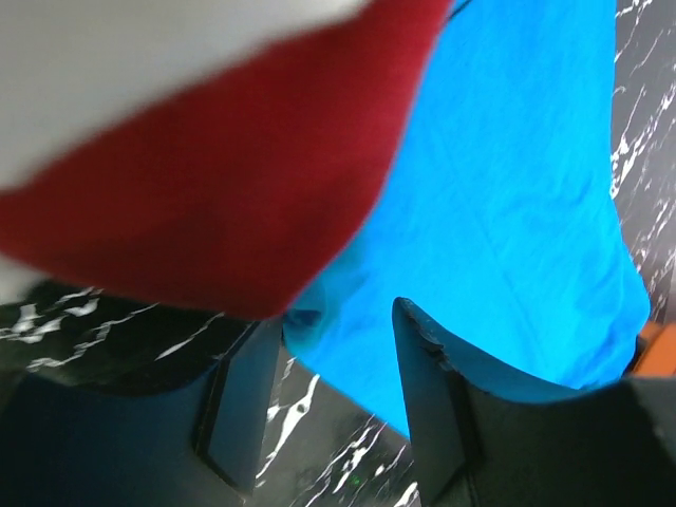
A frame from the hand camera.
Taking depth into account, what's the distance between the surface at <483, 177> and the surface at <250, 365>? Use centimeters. 16
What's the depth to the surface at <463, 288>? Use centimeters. 23
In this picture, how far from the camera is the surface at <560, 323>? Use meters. 0.36
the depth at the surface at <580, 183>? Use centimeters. 28
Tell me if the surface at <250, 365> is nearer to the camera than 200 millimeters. Yes
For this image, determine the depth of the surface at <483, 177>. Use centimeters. 21
